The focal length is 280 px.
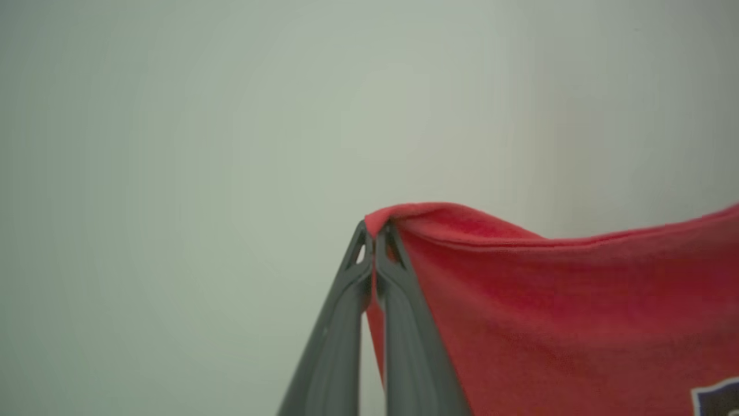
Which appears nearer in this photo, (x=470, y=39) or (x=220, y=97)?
(x=220, y=97)

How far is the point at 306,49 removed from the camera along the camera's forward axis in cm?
37.8

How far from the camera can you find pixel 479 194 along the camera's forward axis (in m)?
0.384

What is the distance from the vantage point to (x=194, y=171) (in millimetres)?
336

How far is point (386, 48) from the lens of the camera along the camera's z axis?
1.292 ft

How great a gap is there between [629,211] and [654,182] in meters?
0.070

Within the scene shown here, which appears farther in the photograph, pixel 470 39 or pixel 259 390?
pixel 470 39

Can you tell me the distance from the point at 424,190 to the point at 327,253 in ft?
0.492

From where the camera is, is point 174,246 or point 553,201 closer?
point 174,246

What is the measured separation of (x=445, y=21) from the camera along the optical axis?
0.447m

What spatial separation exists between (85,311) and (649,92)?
0.858 meters

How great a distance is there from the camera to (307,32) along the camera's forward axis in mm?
400

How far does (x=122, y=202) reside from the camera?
0.325 metres

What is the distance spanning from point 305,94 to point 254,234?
0.187 metres

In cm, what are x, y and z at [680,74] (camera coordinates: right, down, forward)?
(56.5, -22.7, 47.4)

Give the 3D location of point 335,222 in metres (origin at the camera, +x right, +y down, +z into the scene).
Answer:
(-0.040, 0.028, 0.356)

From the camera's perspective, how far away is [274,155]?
1.151 ft
